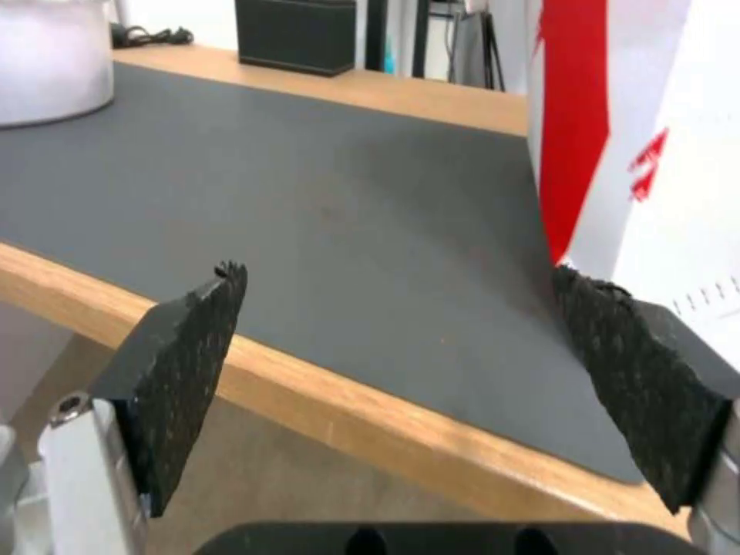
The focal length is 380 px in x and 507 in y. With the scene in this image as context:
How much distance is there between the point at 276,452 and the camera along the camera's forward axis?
106.5 cm

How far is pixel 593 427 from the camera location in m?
0.18

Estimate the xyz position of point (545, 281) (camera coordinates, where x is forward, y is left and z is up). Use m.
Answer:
(0.269, -0.126, -0.003)

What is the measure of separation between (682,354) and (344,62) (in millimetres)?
735

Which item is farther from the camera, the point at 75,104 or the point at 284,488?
the point at 284,488

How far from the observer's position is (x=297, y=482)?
101.0 cm

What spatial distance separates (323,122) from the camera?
0.50 metres

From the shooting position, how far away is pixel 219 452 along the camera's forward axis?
3.467 ft

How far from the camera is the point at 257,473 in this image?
1.02 metres

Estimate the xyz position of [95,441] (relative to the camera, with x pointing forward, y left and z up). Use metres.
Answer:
(0.063, 0.047, -0.021)

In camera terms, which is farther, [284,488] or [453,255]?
[284,488]

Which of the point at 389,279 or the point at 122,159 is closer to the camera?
the point at 389,279

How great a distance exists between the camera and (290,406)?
0.659 feet

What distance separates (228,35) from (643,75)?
0.91 m

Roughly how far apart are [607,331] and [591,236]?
0.375 feet

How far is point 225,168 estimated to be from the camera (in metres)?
0.38

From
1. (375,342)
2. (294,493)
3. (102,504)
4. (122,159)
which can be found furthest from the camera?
(294,493)

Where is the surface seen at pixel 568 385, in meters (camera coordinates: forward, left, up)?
(0.201, -0.107, -0.044)

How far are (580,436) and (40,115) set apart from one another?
54.9 cm

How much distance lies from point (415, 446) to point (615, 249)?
4.93 inches

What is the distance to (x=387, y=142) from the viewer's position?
18.11 inches

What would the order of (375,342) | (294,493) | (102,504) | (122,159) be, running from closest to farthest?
(102,504)
(375,342)
(122,159)
(294,493)

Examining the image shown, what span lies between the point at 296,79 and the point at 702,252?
2.090 feet
